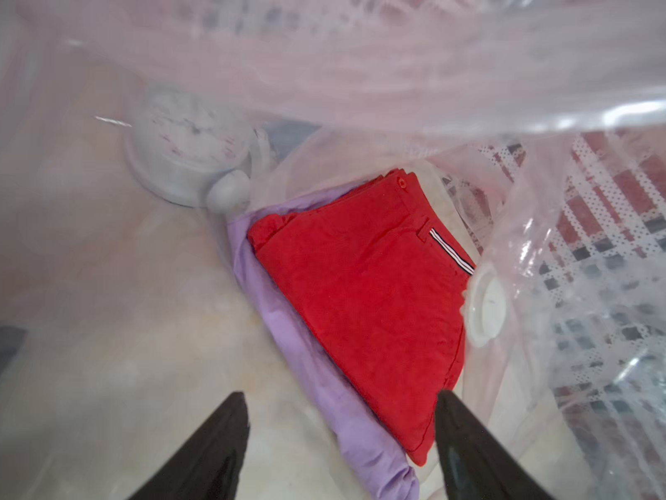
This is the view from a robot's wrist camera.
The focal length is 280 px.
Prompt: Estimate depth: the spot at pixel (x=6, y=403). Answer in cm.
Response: 18.3 centimetres

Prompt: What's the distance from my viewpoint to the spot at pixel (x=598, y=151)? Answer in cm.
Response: 46.0 centimetres

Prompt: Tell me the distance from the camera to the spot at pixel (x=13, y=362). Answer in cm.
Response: 19.1 centimetres

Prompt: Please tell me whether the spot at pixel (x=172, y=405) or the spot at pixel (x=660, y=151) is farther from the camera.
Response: the spot at pixel (x=660, y=151)

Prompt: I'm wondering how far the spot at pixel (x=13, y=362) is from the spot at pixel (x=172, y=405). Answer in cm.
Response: 10.1 centimetres

